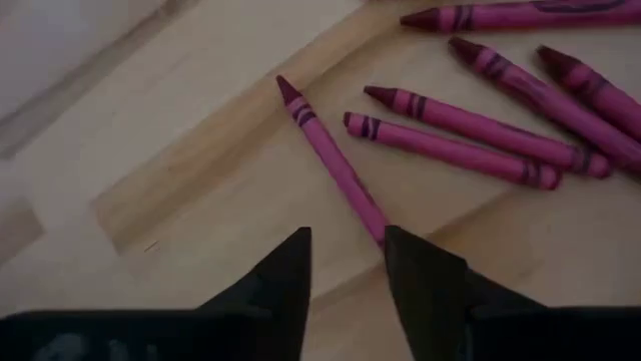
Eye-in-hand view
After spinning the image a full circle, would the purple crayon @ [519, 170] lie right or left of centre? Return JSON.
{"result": "right"}
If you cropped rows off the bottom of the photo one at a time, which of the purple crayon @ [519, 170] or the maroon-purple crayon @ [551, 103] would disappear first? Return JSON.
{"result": "the purple crayon"}
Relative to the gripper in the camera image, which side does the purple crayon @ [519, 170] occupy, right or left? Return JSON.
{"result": "right"}
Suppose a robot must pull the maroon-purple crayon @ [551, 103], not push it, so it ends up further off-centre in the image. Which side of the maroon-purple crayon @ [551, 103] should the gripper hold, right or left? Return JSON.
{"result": "right"}
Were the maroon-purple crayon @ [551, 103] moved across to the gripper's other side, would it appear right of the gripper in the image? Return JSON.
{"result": "no"}
